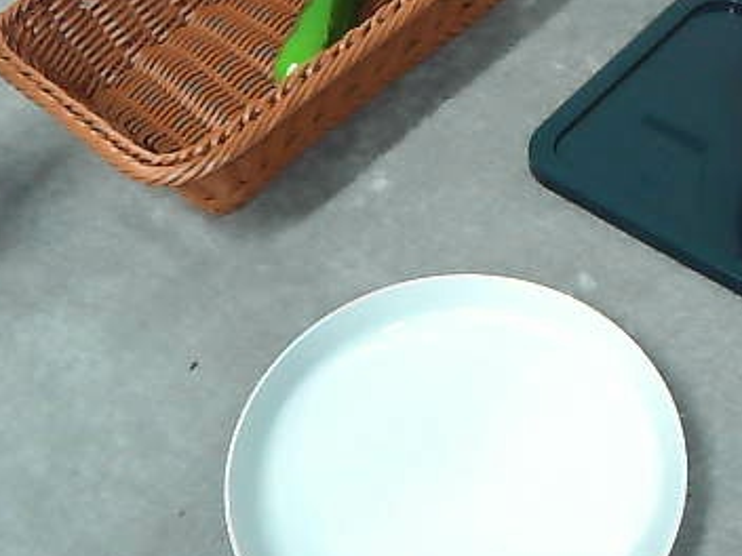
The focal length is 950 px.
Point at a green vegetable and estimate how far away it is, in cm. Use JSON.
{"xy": [325, 15], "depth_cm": 51.8}
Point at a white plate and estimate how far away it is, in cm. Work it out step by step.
Position in the image: (462, 430)
Opposite edges: (227, 492), (686, 463)
Apparent size = sqrt((686 - 227)^2 + (492 - 463)^2) = 460 px
Actual size: about 18.4 cm
Distance = focal length * actual size / apparent size = 950 * 18.4 / 460 = 38.0 cm
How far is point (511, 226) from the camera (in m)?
0.464
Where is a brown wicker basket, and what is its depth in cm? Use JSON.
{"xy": [144, 45], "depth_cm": 57.3}
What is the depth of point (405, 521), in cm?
38.6
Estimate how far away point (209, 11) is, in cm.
58.5
